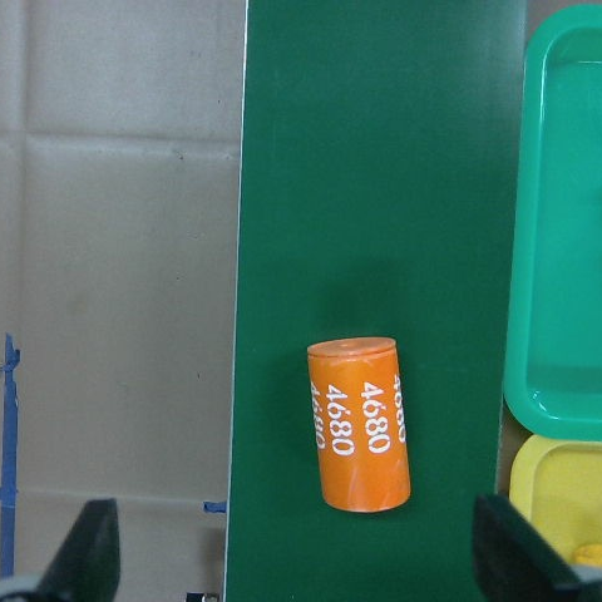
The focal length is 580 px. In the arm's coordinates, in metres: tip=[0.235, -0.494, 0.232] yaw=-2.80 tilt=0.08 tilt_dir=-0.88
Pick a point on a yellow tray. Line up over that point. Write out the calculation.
Yellow tray: at (580, 489)
Where the gripper would land: (281, 402)
Gap right in the picture ≈ 0.201 m
Gap up in the picture ≈ -0.075 m
Picture right, in the arm's axes = (cos(yaw), sin(yaw)) = (cos(-2.80), sin(-2.80)) = (-0.942, -0.335)
Picture up, in the arm's axes = (-sin(yaw), cos(yaw)) = (0.335, -0.942)
Move = gap right × picture right + gap up × picture up = 0.201 × (-0.942, -0.335) + (-0.075) × (0.335, -0.942) = (-0.214, 0.003) m
Goal = tip + move = (0.235, -0.494) + (-0.214, 0.003) = (0.021, -0.491) m
Distance to move = √((-0.214)² + 0.003²) = 0.214 m
Lined up to begin with (within 0.02 m)? 0.214 ≥ 0.02, so no
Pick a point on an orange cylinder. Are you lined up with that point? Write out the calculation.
Orange cylinder: at (356, 395)
Where the gripper would land: (281, 402)
Gap right in the picture ≈ 0.037 m
Gap up in the picture ≈ 0.008 m
Picture right, in the arm's axes = (cos(yaw), sin(yaw)) = (cos(-2.80), sin(-2.80)) = (-0.942, -0.335)
Picture up, in the arm's axes = (-sin(yaw), cos(yaw)) = (0.335, -0.942)
Move = gap right × picture right + gap up × picture up = 0.037 × (-0.942, -0.335) + 0.008 × (0.335, -0.942) = (-0.032, -0.020) m
Goal = tip + move = (0.235, -0.494) + (-0.032, -0.020) = (0.203, -0.514) m
Distance to move = √((-0.032)² + (-0.020)²) = 0.038 m
Lined up (within 0.02 m)? 0.038 ≥ 0.02, so no
